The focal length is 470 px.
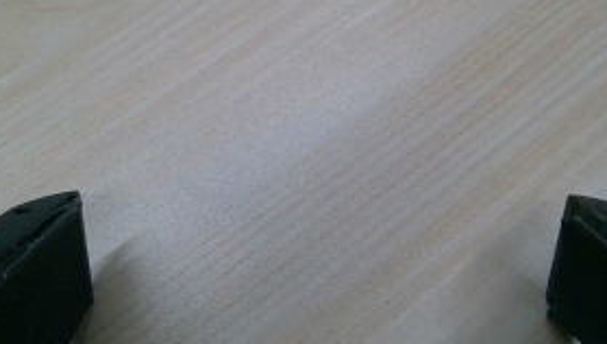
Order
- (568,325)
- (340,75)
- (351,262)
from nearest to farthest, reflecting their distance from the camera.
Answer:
(568,325) < (351,262) < (340,75)

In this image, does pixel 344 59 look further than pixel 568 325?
Yes

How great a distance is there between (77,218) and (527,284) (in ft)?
0.316

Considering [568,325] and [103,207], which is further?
[103,207]

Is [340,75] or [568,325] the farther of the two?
[340,75]

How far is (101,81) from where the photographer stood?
0.126m

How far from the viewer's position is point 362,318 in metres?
0.103

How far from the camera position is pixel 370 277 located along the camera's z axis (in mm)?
107

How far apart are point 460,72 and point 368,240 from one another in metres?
0.055

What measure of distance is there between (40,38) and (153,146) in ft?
0.166

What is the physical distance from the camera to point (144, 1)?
0.456 ft

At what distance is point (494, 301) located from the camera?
4.18 inches

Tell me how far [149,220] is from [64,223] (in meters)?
0.033

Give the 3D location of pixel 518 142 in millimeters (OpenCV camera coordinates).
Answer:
(55, -7, 124)

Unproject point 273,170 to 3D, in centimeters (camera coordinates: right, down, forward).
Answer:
(-0.8, 0.0, 11.7)

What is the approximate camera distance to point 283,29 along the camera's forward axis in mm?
136

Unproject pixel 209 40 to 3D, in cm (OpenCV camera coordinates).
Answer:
(-2.7, -3.7, 13.4)

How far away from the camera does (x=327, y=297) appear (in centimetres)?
10.5

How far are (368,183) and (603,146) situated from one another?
6.2 centimetres

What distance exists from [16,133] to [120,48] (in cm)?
3.6

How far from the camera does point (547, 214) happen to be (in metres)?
0.116

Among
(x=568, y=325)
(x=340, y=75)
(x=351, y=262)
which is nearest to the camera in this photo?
(x=568, y=325)

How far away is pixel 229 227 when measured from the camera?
0.110m
